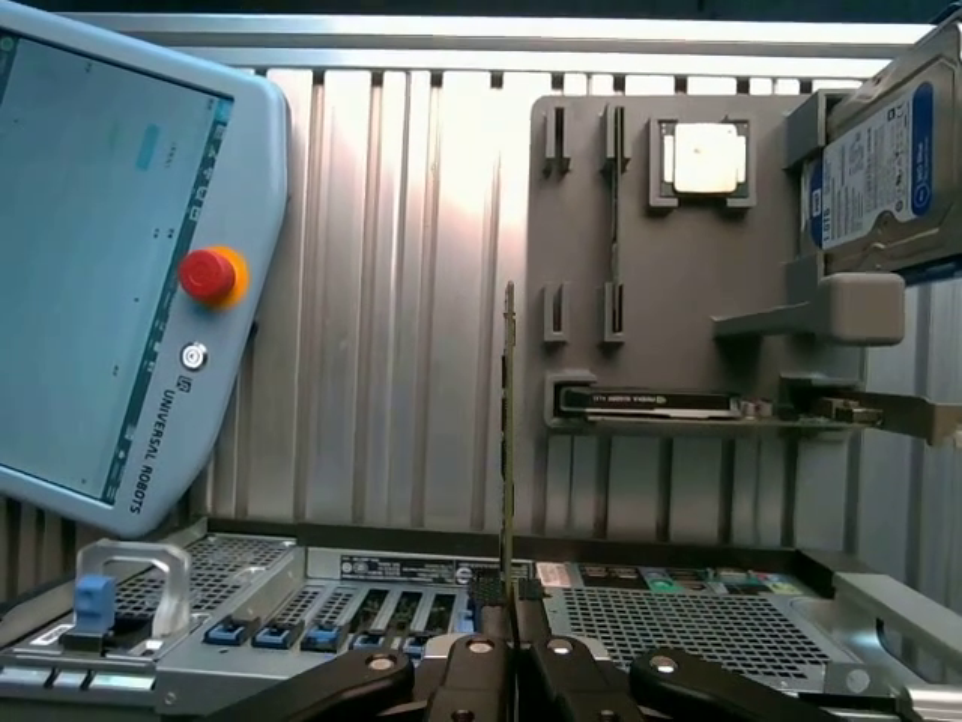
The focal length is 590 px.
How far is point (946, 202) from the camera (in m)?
0.245
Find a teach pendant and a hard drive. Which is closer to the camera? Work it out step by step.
Teach pendant: pixel (121, 271), depth ≈ 36.5 cm
Hard drive: pixel (887, 166), depth ≈ 28.2 cm
Compare the depths: 28.2 < 36.5
Answer: hard drive
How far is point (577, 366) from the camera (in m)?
0.375
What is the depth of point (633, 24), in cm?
38.4
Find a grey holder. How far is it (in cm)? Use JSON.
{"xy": [677, 331], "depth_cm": 37.3}
